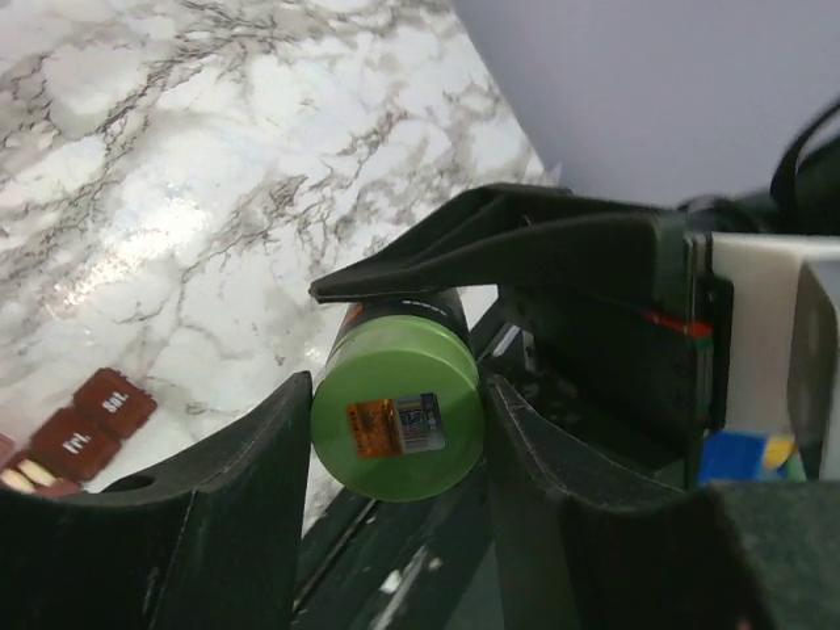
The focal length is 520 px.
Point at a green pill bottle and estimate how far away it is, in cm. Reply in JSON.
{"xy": [398, 414], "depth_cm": 13.8}
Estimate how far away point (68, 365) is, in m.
0.30
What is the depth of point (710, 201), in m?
0.20
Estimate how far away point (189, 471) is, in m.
0.08
